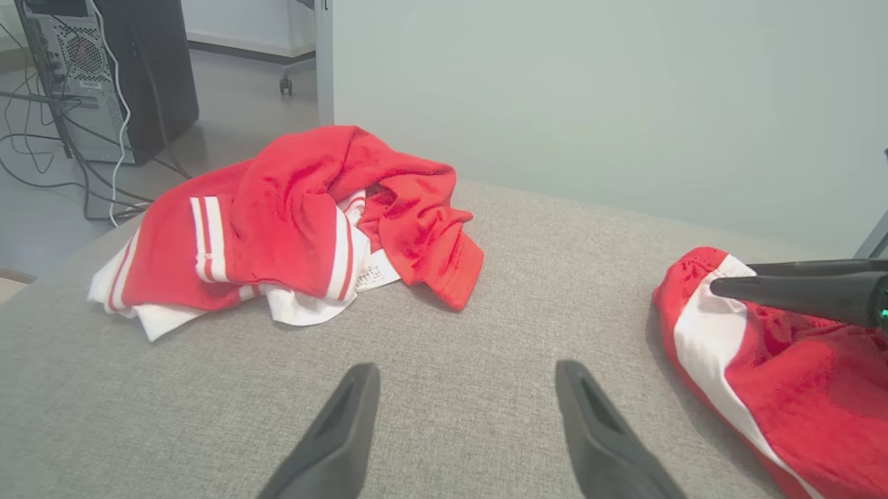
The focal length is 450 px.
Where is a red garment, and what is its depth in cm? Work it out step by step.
Pixel: (251, 226)
Endpoints: (143, 218), (471, 217)
Apparent span = √((471 − 143)² + (218 − 217)²) = 328 px
Physical span ≈ 20.7 cm
Distance = focal length × physical span ÷ apparent span = 450 × 20.7 ÷ 328 = 28.4 cm
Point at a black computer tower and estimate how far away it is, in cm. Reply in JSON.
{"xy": [150, 58], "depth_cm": 117.0}
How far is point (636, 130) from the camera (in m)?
0.687
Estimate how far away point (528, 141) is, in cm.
71.9
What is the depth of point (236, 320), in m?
0.255
